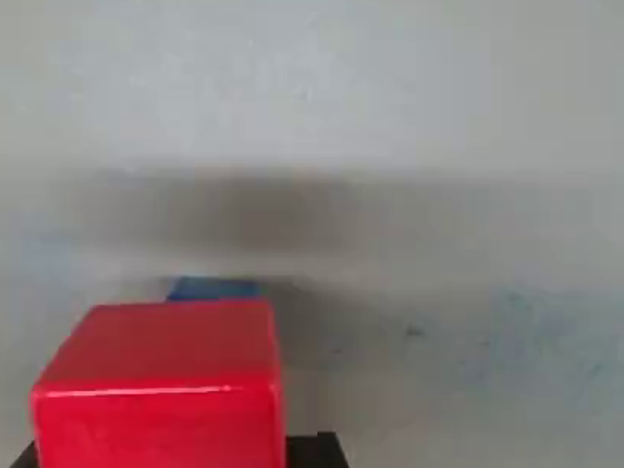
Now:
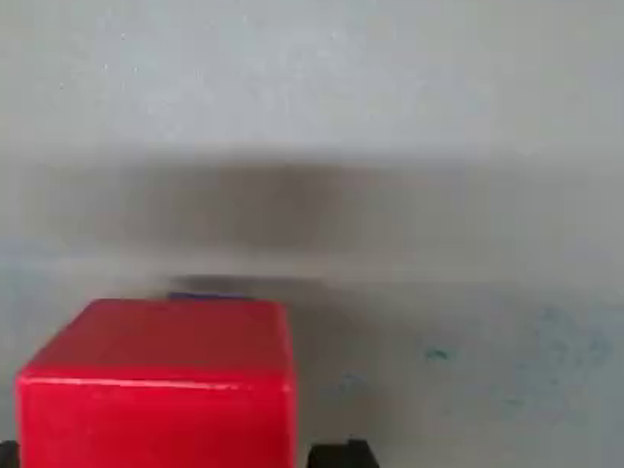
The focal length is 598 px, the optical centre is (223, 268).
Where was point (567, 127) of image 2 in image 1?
[526, 138]
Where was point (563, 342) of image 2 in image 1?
[522, 324]
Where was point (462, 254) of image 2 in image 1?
[436, 247]
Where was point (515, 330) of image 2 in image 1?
[481, 313]
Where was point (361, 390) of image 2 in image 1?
[347, 364]
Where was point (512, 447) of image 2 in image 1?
[478, 416]
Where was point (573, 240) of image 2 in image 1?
[531, 236]
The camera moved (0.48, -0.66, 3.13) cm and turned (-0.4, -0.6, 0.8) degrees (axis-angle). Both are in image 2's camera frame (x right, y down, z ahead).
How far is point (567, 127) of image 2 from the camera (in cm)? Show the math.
In image 1: (526, 138)
Lens distortion: small
Without the rotation = (526, 138) rotated by (0.4, 0.6, -0.8) degrees = (533, 129)
Parallax in x = 533 - 567 = -34 px
Pixels from centre = 533 - 223 = 310 px
Depth = (focal length * move right - pixels from centre * move ahead) / parallax = (598 * 0.48 - 310 * 3.13) / (-34) = (287.04 - 970.3) / (-34) = -683.26 / (-34) = 20.1 cm
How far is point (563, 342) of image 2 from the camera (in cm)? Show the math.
In image 1: (522, 324)
Lens distortion: small
Without the rotation = (522, 324) rotated by (0.4, 0.6, -0.8) degrees = (530, 316)
Parallax in x = 530 - 563 = -33 px
Pixels from centre = 530 - 223 = 307 px
Depth = (focal length * move right - pixels from centre * move ahead) / parallax = (598 * 0.48 - 307 * 3.13) / (-33) = (287.04 - 960.91) / (-33) = -673.87 / (-33) = 20.4 cm
